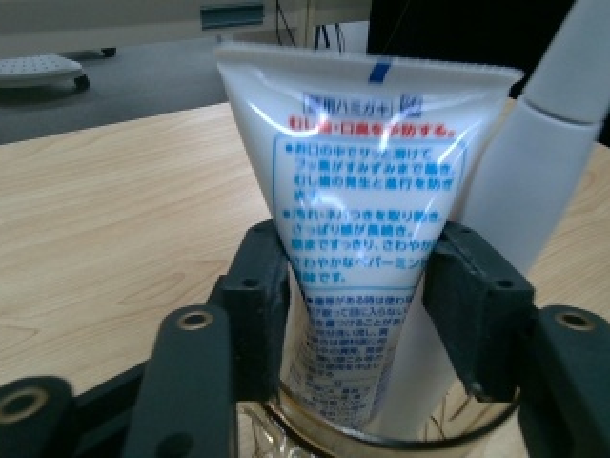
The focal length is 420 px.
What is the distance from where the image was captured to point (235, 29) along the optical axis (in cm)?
129.0

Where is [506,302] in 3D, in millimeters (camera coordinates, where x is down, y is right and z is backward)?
(13, 34, -70)

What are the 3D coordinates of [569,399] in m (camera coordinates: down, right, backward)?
(0.022, 0.034, -0.052)

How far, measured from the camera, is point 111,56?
1.799 metres

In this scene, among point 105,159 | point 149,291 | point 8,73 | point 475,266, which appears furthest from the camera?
point 8,73

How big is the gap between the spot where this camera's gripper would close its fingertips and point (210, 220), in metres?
0.177

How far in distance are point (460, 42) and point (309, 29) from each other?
1.868ft

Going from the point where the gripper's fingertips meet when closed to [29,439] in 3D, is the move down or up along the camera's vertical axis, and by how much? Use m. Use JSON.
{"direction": "down", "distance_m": 0.017}

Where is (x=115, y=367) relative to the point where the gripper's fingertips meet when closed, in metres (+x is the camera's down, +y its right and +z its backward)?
(0.057, -0.101, -0.081)

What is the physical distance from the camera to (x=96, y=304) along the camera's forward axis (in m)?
0.219

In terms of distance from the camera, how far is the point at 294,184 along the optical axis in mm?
84

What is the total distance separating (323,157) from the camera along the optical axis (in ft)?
0.268

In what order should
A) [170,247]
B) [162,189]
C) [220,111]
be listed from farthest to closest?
[220,111]
[162,189]
[170,247]

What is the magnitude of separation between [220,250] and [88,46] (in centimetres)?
113.9

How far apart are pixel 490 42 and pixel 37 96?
1488mm

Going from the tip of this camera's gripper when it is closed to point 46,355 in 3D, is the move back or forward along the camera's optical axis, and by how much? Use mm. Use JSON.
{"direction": "forward", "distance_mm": 83}

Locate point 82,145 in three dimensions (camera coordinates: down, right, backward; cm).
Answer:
(-6.4, -17.2, -32.4)

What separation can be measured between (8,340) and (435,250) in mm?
208

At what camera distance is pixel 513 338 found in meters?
0.071

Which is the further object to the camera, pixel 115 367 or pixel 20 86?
pixel 20 86

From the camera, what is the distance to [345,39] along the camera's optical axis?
1.681 m

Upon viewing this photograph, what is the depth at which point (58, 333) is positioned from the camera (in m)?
0.205

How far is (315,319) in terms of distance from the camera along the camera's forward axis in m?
0.093

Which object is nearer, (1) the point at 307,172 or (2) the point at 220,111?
(1) the point at 307,172

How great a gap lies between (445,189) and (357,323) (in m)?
0.035

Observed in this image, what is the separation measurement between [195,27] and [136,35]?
0.171 m

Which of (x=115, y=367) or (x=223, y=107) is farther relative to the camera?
(x=223, y=107)
